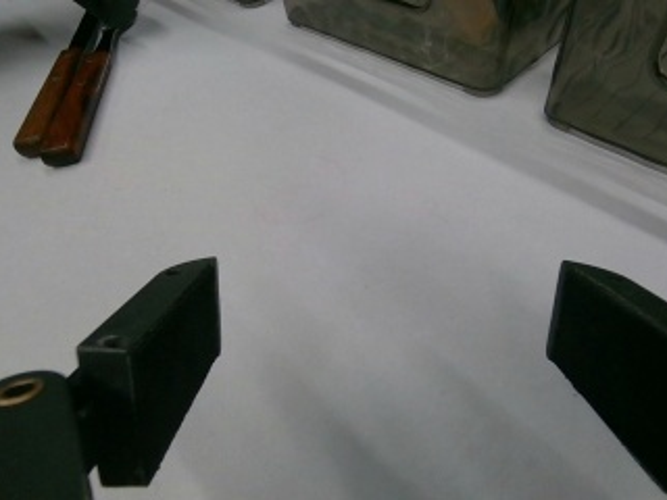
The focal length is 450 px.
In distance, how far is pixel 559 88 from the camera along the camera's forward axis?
0.572 feet

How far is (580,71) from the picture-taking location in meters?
0.163

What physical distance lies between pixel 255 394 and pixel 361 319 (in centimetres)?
3.9

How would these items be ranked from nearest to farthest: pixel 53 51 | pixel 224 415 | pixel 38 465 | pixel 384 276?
pixel 38 465 < pixel 224 415 < pixel 384 276 < pixel 53 51

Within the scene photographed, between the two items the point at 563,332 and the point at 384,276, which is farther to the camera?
the point at 384,276

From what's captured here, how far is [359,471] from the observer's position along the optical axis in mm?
115

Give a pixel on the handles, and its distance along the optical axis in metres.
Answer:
(69, 101), 0.237 metres

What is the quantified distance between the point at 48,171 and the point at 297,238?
13.7 centimetres

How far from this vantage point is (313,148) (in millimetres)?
198

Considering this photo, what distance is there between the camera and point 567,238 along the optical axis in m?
0.150

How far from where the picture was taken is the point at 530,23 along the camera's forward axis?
0.191 m

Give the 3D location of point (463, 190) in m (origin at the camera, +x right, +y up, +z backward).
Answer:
(0.049, 0.022, -0.170)

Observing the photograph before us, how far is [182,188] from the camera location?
0.638ft

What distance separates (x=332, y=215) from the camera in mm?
172

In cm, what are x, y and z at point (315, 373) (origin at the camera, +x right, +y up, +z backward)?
(-0.5, -3.6, -13.3)

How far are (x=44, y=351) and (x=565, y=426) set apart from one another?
0.161m

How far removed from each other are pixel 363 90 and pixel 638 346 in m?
0.179

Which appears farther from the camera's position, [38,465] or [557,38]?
[557,38]
